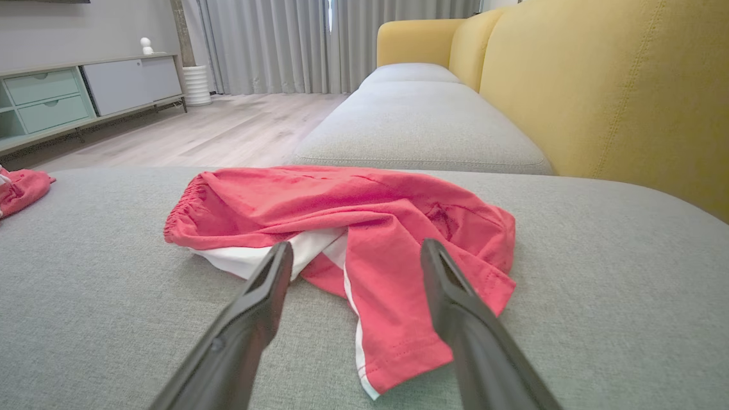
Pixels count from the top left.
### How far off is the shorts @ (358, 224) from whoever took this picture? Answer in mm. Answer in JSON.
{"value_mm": 218}

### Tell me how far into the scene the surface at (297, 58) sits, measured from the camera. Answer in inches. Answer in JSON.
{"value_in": 141}

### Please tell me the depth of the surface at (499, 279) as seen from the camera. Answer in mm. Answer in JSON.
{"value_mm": 216}

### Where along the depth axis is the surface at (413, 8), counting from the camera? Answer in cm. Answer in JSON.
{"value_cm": 327}

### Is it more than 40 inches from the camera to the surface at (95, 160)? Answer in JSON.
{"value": true}

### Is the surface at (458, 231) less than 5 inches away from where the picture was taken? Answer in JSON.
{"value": false}

